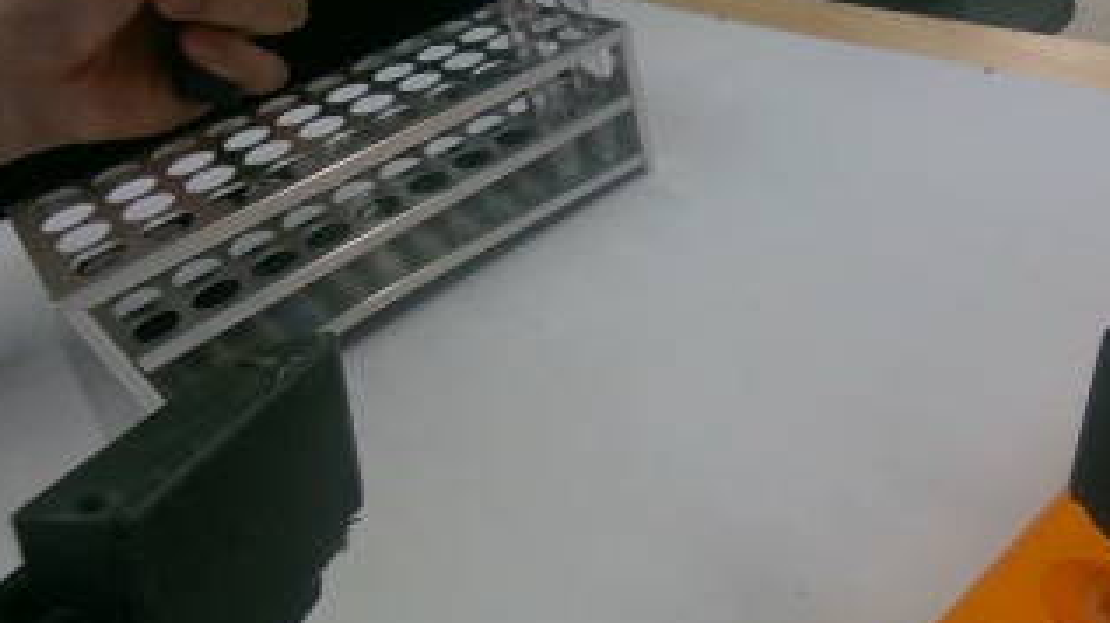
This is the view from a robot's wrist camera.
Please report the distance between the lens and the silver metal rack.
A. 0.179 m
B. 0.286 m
B. 0.286 m
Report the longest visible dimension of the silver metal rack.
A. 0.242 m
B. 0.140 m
A. 0.242 m
